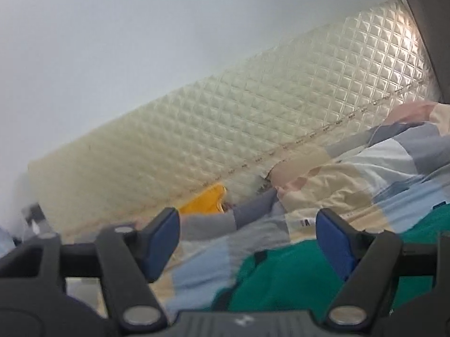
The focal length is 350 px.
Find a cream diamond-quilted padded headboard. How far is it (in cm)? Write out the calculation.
Pixel: (325, 84)
Endpoints: (211, 76), (258, 184)
Size in the image = sqrt((258 - 211)^2 + (184 - 76)^2) = 118 px
Real size ≈ 44.5 cm
Depth = focal length * real size / size in the image = 350 * 44.5 / 118 = 132.0 cm
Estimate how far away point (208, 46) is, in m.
1.400
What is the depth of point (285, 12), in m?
1.387
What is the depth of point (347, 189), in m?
0.878
